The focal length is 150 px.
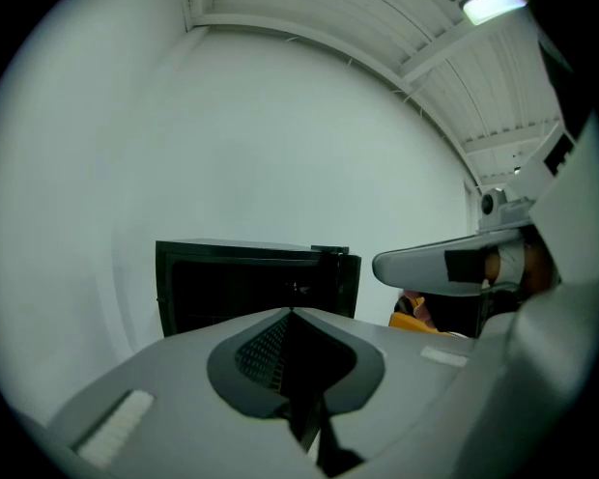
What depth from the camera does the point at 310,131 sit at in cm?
72.1

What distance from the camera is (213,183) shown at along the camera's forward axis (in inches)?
22.31

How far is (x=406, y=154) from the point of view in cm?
100.2

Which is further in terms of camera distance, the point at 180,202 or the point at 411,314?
the point at 411,314

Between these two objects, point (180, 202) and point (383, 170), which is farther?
point (383, 170)

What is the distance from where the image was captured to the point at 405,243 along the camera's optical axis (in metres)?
0.97

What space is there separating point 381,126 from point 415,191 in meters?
0.62

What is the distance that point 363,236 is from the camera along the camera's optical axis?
0.84m

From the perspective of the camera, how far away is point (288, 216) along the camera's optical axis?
69.2cm

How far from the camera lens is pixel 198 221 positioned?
55.1cm

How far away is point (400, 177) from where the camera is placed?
95.9 cm

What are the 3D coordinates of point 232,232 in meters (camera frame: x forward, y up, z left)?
(0.606, 0.032, 0.296)

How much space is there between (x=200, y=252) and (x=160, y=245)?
0.244 feet

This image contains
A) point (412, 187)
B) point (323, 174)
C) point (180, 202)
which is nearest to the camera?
point (180, 202)

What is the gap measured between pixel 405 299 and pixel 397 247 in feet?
1.44

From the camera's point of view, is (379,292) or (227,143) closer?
(227,143)

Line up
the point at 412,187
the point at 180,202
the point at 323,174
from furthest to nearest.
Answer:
the point at 412,187 > the point at 323,174 > the point at 180,202

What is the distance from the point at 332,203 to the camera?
0.77 meters

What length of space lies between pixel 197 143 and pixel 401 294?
1614mm

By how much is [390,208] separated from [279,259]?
0.96 m

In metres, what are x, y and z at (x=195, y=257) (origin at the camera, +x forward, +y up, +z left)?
(0.229, -0.033, 0.188)

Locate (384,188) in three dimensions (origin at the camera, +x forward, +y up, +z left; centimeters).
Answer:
(89.6, 34.9, -58.2)

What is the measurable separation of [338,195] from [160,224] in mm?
886
